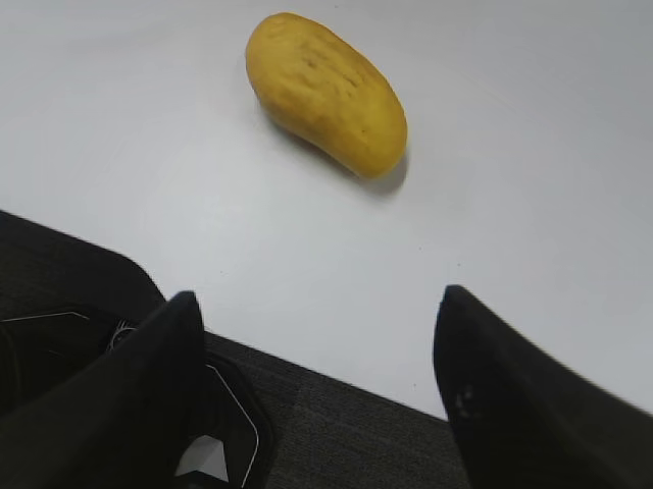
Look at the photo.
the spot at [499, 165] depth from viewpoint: 31.7cm.
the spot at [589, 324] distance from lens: 29.5cm.
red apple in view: No.
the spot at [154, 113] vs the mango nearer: The mango.
